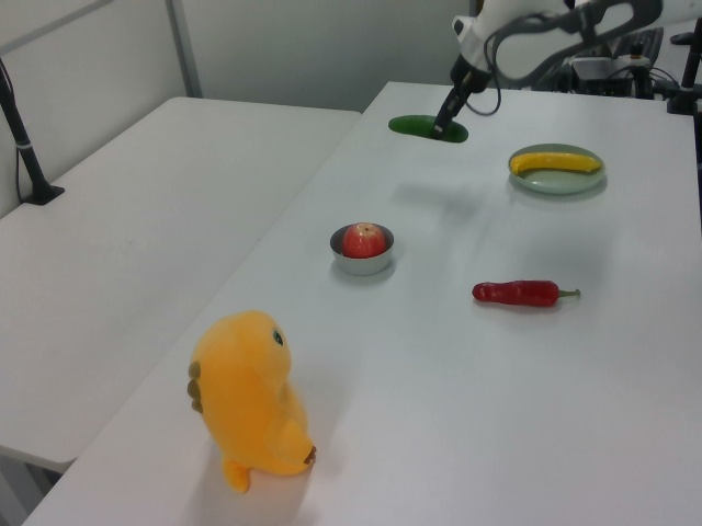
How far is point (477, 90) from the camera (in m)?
1.230
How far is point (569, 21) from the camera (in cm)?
97.8
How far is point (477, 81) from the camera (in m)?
1.212
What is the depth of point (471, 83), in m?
1.218
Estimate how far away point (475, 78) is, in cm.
120.7
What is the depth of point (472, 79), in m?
1.211
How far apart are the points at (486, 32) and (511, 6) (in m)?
0.065
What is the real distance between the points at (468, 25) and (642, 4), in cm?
33.7
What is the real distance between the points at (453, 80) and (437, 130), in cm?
11.2
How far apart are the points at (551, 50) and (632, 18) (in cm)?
11.9
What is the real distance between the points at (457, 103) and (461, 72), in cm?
5.8
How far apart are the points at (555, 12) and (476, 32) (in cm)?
13.6
